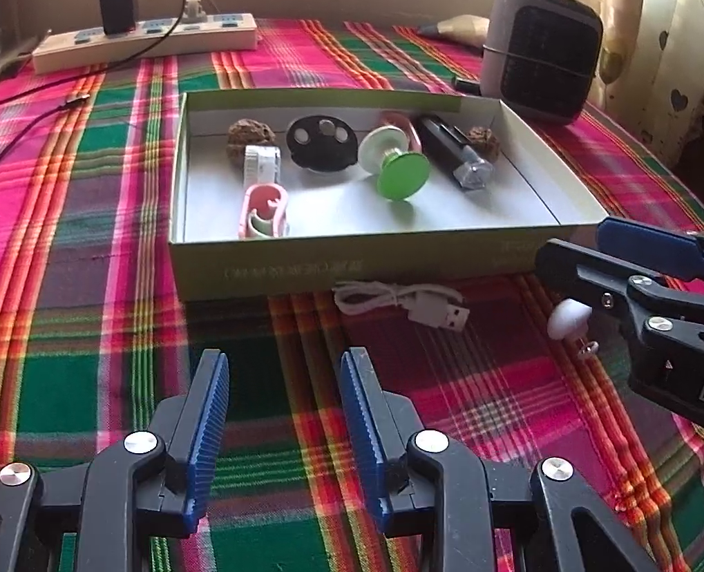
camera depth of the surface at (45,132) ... 25cm
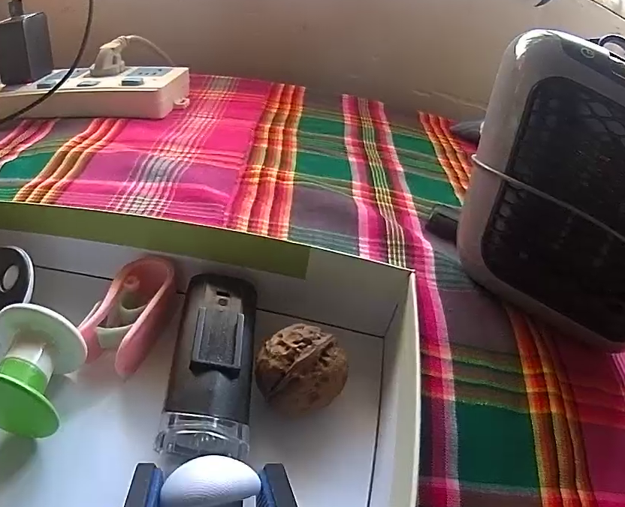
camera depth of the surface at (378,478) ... 13cm
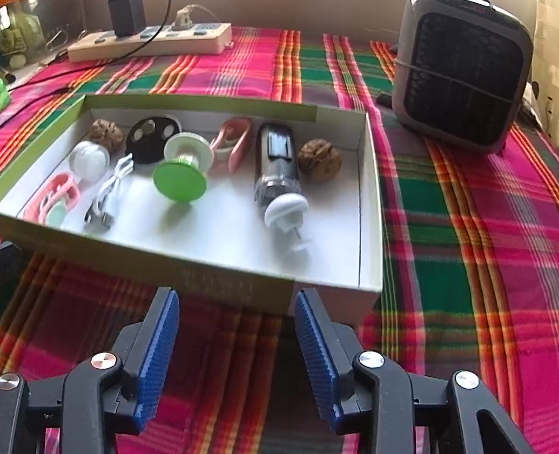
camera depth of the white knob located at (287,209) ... 18cm
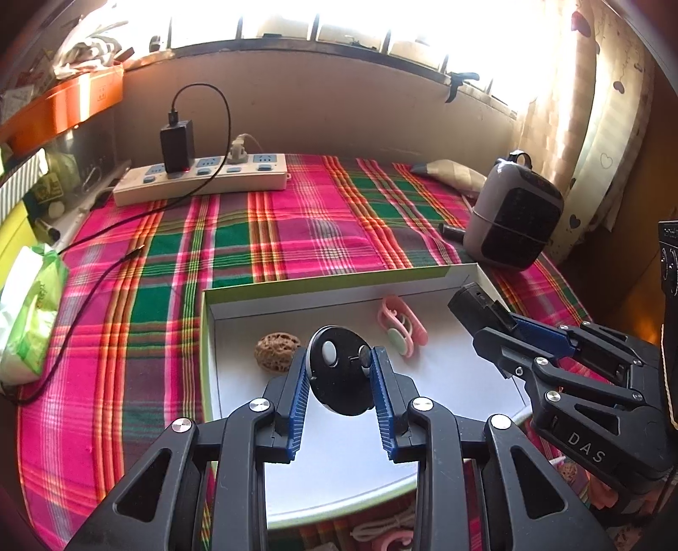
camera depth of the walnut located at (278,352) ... 15cm
